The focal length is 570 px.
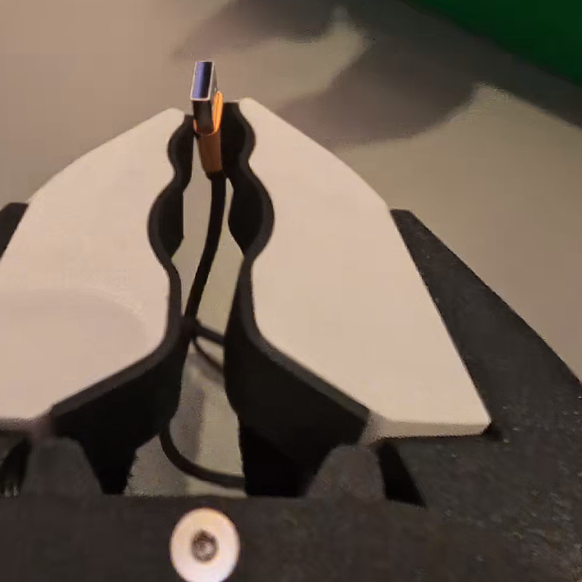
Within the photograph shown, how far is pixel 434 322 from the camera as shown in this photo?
0.082 meters

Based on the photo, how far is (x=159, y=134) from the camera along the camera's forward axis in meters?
0.107

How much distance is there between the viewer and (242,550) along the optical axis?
56 millimetres

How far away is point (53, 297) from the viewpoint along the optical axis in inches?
3.01

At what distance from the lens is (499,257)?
27.9 cm

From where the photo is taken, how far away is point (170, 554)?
0.056 m

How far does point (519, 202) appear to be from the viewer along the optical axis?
28.3 cm

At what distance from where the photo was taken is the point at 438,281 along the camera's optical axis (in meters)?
0.088

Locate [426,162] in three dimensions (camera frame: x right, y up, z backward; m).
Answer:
(0.064, 0.065, -0.276)

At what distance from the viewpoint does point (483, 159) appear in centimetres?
28.3
